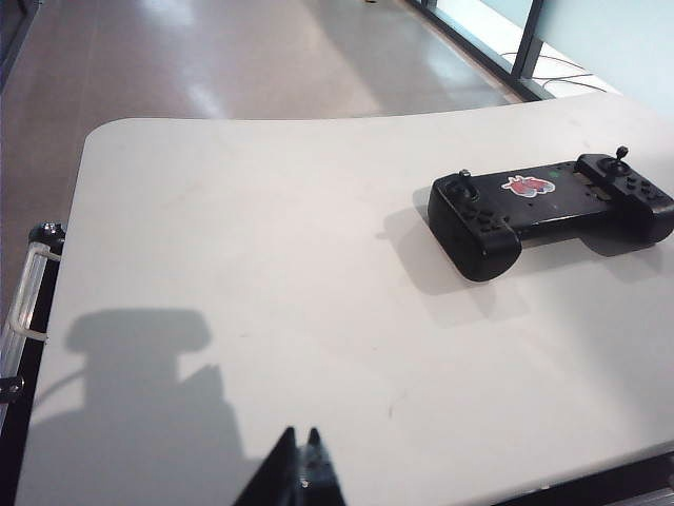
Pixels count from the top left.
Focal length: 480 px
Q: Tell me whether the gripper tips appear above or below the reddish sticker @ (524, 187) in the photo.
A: below
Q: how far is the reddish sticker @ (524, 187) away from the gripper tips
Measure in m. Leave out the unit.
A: 0.415
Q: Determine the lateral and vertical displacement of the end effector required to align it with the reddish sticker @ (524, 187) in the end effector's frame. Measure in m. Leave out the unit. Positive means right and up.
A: [0.176, -0.085]
